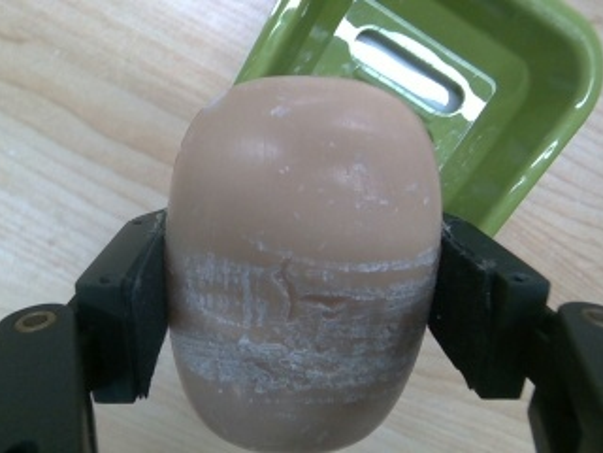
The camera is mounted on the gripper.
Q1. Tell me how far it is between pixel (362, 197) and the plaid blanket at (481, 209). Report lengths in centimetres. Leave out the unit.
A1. Not in view

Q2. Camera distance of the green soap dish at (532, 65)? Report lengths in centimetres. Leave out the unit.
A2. 12.8

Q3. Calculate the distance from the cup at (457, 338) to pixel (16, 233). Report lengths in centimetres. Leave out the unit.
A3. No cup visible

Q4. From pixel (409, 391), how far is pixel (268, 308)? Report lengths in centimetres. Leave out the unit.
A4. 14.0

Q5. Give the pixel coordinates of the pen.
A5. Not in frame

